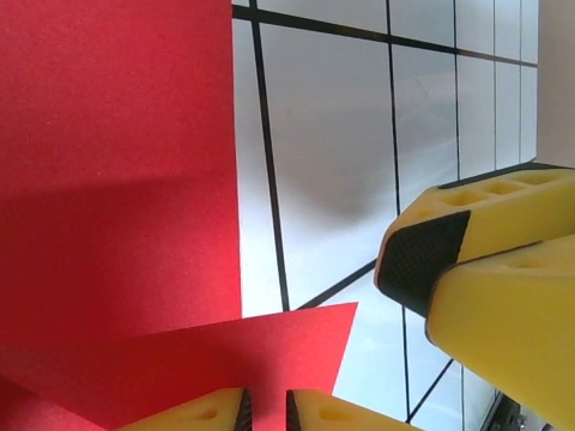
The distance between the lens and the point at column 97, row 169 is 0.105 meters.
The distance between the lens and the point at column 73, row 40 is 0.100 meters.
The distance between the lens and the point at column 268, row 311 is 0.157 meters.
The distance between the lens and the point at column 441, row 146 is 0.292 meters.
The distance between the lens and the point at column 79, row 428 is 0.101 meters.
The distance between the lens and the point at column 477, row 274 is 0.085 meters.
